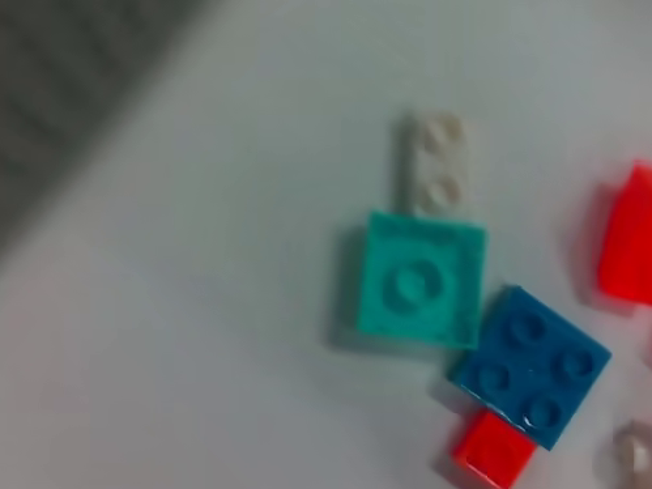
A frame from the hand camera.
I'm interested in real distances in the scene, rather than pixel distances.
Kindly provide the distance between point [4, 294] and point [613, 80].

Estimated: 17.7 cm.

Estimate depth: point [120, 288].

21.6 cm from the camera.

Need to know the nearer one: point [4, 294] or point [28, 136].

Should be point [28, 136].

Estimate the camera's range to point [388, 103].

The camera is 22.1 cm from point [388, 103].

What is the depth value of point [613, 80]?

I'd say 22.4 cm.

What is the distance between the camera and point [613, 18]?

22.5 cm from the camera.

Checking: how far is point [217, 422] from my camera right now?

Around 21.5 cm.

